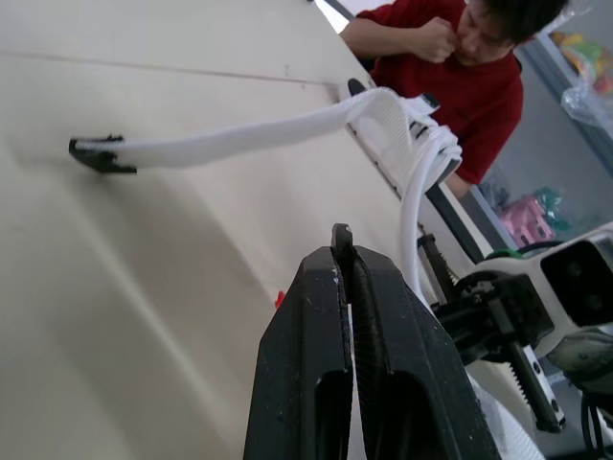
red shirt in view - yes
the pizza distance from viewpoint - no pizza in view
